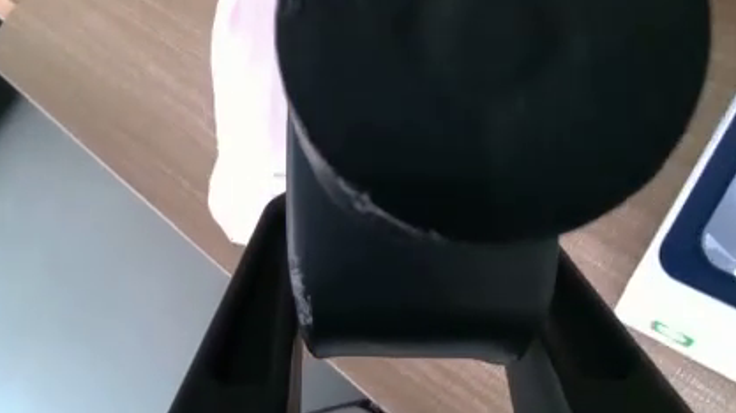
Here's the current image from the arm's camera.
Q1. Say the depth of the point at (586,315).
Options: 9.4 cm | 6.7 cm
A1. 9.4 cm

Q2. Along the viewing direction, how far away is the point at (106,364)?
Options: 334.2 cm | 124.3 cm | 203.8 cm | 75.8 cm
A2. 124.3 cm

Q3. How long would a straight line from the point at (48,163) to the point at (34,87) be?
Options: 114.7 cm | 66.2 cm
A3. 114.7 cm

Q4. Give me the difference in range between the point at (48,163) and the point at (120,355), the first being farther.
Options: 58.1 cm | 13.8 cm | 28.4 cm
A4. 28.4 cm

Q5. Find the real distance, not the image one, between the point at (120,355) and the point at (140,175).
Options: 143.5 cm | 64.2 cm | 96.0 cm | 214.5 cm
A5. 96.0 cm

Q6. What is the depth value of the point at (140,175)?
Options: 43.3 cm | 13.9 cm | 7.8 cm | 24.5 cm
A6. 43.3 cm

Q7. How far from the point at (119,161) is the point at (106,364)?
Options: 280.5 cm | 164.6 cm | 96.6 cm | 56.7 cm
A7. 96.6 cm

